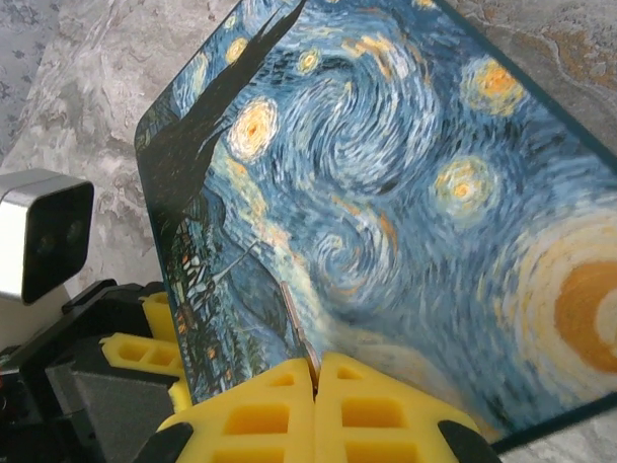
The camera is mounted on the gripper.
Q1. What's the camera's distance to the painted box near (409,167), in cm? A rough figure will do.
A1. Somewhere near 10 cm.

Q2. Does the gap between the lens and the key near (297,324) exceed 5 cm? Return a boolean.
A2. true

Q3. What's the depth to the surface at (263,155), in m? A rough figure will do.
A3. It's roughly 0.13 m from the lens.

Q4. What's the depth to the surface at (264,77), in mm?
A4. About 136 mm from the camera.

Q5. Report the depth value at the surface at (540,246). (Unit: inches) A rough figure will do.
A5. Its depth is about 3 in.

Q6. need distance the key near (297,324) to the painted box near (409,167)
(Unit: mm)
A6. Around 51 mm.

